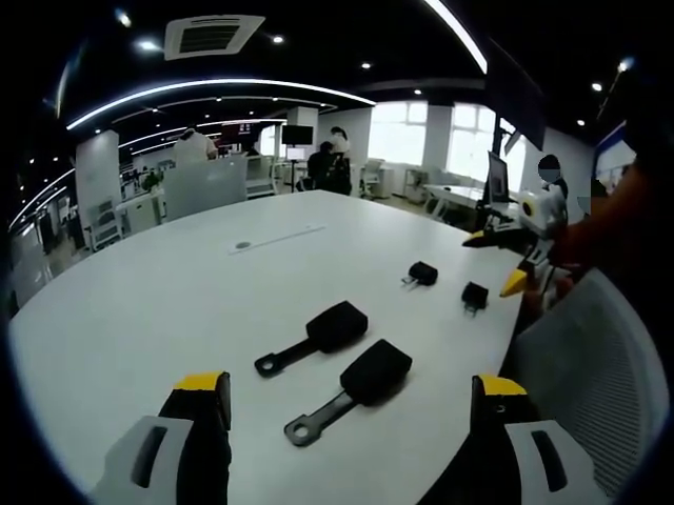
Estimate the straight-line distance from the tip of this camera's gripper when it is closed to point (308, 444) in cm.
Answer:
13.2

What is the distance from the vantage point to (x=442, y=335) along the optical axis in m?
0.309

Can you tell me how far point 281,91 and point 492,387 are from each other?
632.7cm

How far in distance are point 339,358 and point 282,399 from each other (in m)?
0.091

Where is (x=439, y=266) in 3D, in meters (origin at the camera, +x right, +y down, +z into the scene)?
(0.218, -0.003, 0.502)

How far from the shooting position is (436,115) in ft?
12.253

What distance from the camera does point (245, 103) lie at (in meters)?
4.503

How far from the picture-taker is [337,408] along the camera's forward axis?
203 mm

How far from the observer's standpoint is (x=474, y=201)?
1.713m

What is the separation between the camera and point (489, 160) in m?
0.704

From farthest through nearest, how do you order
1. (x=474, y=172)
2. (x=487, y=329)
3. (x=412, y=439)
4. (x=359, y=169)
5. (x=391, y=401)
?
(x=359, y=169) > (x=474, y=172) > (x=487, y=329) > (x=391, y=401) > (x=412, y=439)

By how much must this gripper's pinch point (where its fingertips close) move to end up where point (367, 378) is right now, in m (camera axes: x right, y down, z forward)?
(0.016, 0.058, 0.099)

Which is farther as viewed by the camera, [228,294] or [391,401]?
[228,294]

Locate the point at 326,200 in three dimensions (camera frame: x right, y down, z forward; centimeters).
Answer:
(-10.2, -32.4, 103.0)

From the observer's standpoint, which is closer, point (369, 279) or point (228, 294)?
point (228, 294)

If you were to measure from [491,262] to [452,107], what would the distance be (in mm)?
4749

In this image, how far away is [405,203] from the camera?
15.196ft

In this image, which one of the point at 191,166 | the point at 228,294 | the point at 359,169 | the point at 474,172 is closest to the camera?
the point at 228,294

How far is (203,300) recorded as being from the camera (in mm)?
342

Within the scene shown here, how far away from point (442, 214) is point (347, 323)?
7.679 feet

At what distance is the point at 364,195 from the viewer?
4.866 m

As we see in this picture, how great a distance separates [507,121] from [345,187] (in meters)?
2.947

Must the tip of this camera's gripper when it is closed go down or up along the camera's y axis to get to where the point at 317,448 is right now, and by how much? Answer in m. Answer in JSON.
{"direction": "down", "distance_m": 0.117}

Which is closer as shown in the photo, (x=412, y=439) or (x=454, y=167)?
(x=412, y=439)

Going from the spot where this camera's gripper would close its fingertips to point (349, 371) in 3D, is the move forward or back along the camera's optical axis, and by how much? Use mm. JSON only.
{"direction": "forward", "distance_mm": 110}

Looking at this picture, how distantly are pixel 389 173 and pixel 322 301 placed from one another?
5227 mm

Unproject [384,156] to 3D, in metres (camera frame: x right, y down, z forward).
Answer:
(0.915, -2.802, 5.033)
